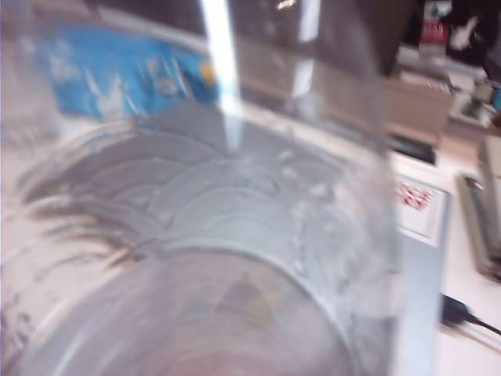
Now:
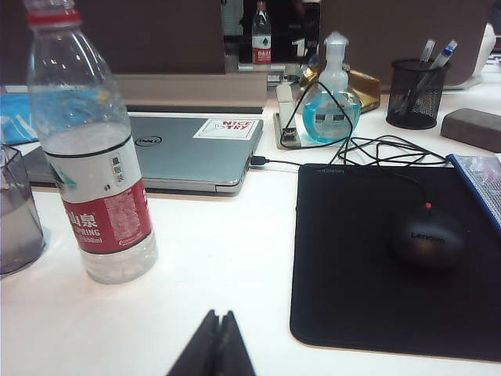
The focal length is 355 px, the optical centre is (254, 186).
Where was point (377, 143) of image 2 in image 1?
out of view
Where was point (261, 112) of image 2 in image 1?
[433, 160]
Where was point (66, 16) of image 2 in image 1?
out of view
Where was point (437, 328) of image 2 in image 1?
out of view
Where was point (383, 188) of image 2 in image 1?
out of view
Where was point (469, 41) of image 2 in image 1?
out of view
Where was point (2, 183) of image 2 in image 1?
out of view
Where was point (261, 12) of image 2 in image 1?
out of view
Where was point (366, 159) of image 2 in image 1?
out of view
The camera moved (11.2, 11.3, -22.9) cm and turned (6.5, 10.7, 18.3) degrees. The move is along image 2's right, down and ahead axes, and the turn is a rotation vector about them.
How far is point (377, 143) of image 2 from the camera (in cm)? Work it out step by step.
Same point in image 1: out of view, so can't triangulate
Estimated depth ~ 55.7 cm
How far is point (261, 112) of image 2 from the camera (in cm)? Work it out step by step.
Same point in image 1: (433, 160)
Lens distortion: small
Without the rotation = (433, 160) rotated by (-6.5, -10.7, -18.3) degrees = (347, 160)
Disparity in x = 347 - 261 = 86 px
Pixels from centre = 347 - 254 = 93 px
Depth = (focal length * move right - pixels from centre * move ahead) / disparity = (355 * 11.2 - 93 * (-22.9)) / 86 = (3976 - (-2129.7)) / 86 = 6105.7 / 86 = 71.0 cm
